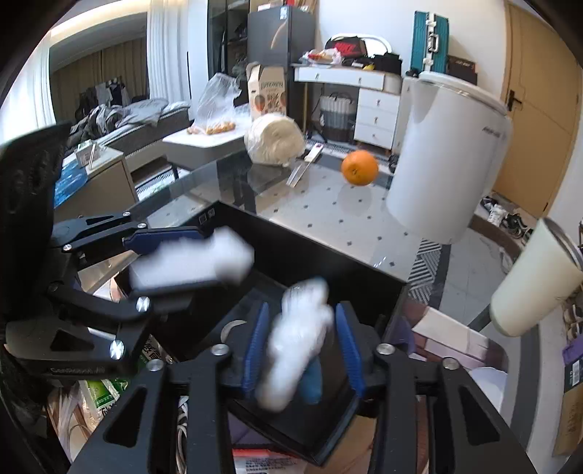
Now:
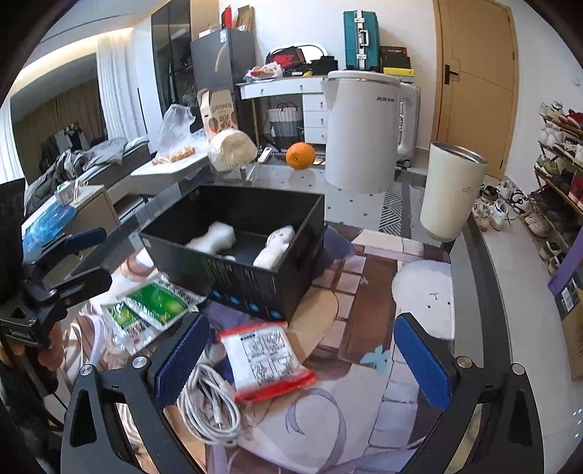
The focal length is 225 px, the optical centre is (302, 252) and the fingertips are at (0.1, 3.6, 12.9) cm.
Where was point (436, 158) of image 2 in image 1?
[541, 244]
